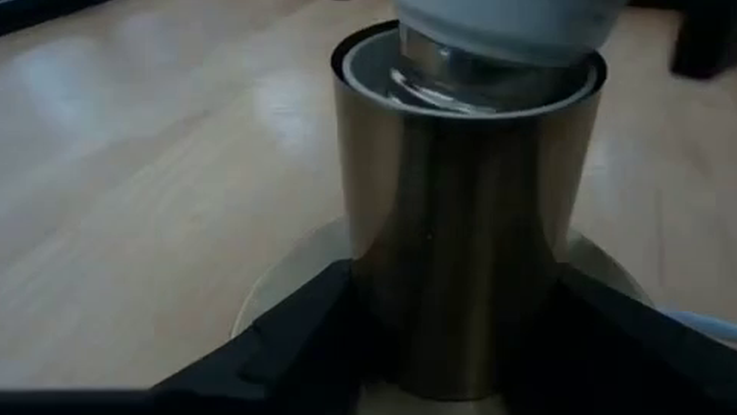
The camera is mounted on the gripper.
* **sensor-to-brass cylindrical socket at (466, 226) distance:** 70 millimeters.
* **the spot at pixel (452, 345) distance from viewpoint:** 85 millimeters.
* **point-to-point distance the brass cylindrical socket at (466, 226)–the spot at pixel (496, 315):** 20 millimeters.
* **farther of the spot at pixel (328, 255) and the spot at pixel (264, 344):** The spot at pixel (328, 255).
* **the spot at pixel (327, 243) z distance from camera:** 121 millimeters.
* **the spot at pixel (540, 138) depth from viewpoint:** 63 millimeters.
